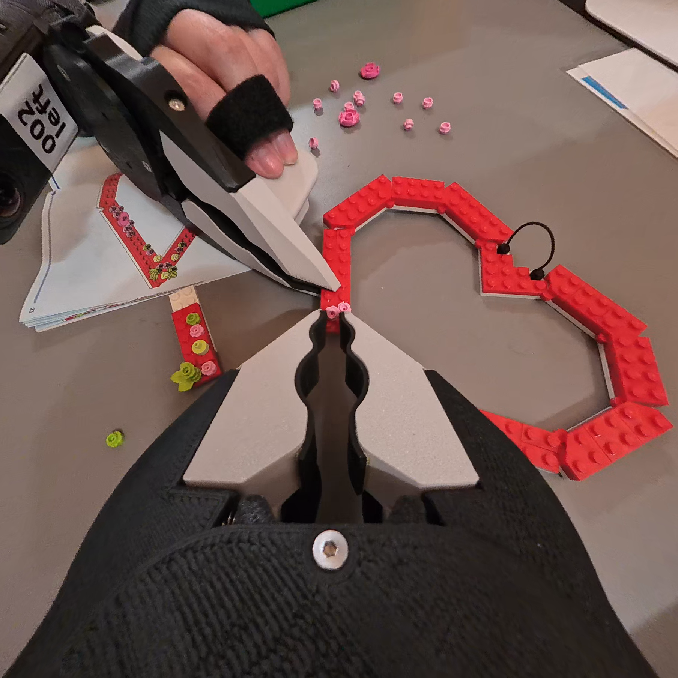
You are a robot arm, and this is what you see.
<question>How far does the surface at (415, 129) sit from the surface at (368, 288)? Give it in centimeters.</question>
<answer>About 14.1 centimeters.</answer>
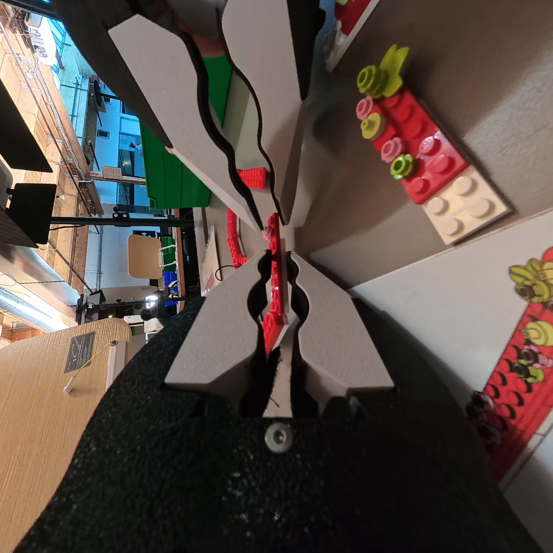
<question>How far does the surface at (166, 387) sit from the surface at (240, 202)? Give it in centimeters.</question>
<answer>About 9.5 centimeters.</answer>
